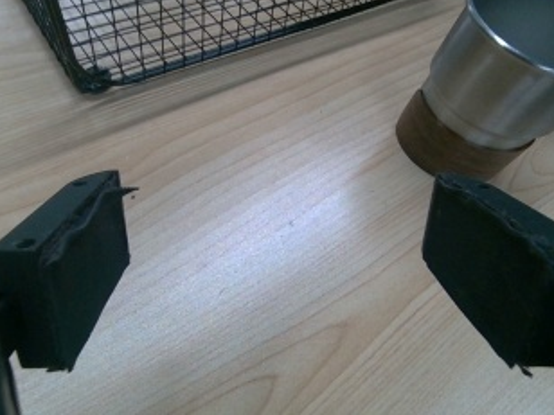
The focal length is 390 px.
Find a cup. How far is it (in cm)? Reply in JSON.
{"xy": [529, 69], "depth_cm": 16.3}
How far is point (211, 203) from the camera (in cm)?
20.0
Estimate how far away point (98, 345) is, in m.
0.158
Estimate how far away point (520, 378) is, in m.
0.172
